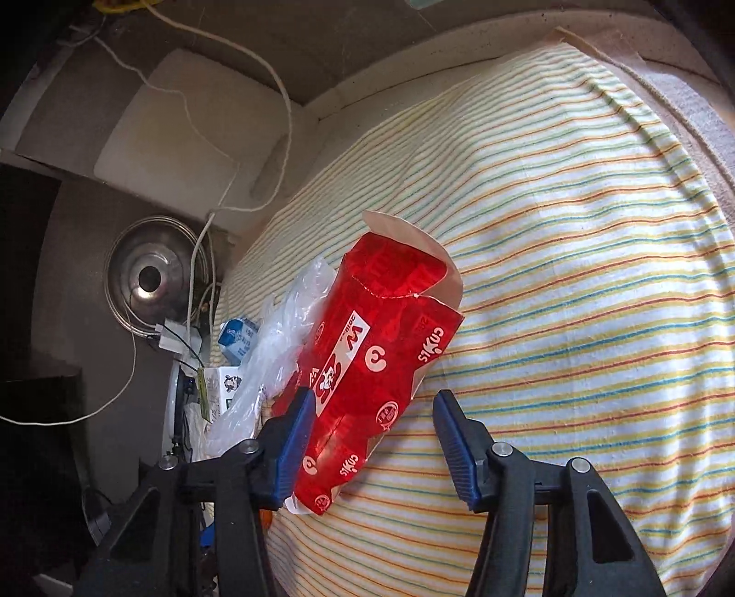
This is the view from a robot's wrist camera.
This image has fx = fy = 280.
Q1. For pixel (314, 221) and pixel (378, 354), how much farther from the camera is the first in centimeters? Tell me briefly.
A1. My estimate is 16.4 centimetres.

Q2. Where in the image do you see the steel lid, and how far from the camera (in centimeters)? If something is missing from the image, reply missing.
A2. (149, 276), 51.4 centimetres

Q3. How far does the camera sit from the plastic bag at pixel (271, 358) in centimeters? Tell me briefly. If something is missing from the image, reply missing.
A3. It's about 19.0 centimetres away.

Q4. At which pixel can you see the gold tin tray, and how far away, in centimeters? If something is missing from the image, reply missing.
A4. missing

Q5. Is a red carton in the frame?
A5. Yes

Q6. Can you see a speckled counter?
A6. No

